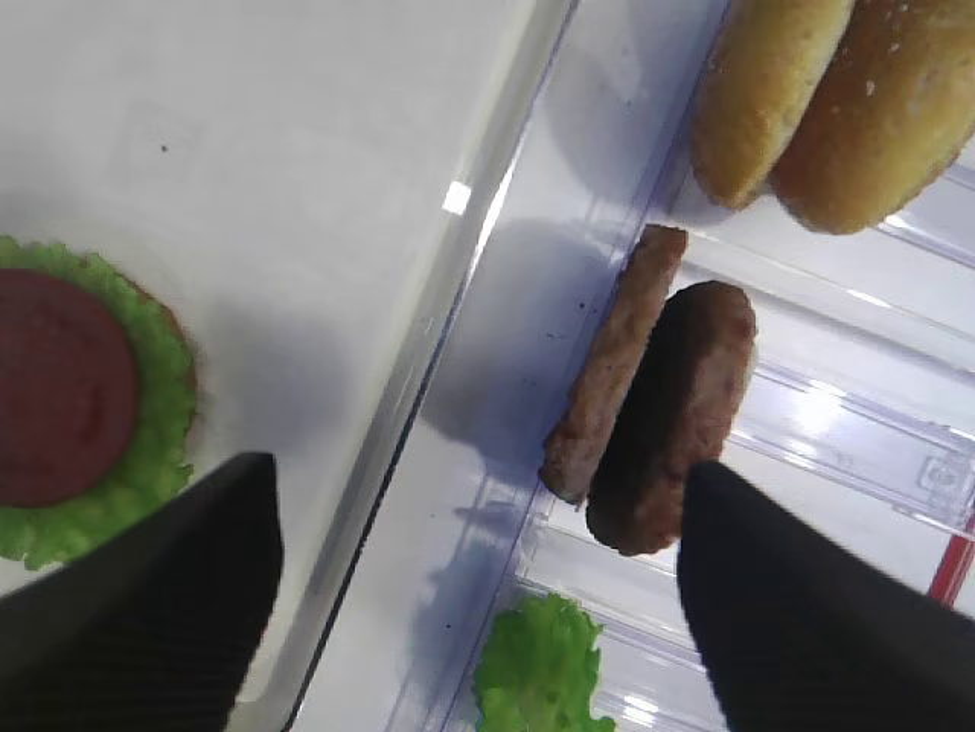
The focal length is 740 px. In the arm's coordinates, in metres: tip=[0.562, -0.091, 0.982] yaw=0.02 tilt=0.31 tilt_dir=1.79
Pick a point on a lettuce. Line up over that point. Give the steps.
Lettuce: at (38, 537)
Going straight down, the gripper lands at: (513, 371)
Error right in the picture ≈ -0.170 m
Error up in the picture ≈ -0.059 m
Picture right, in the arm's axes = (cos(yaw), sin(yaw)) = (cos(0.02), sin(0.02)) = (1.000, 0.020)
Picture up, in the arm's axes = (-sin(yaw), cos(yaw)) = (-0.020, 1.000)
Move = error right · picture right + error up · picture up = -0.170 · (1.000, 0.020) + (-0.059) · (-0.020, 1.000) = (-0.169, -0.062) m
Target = tip + move = (0.562, -0.091) + (-0.169, -0.062) = (0.393, -0.153) m
Length of the move = √((-0.169)² + (-0.062)²) = 0.180 m
Lined up to begin with (within 0.02 m)? 0.180 ≥ 0.02, so no
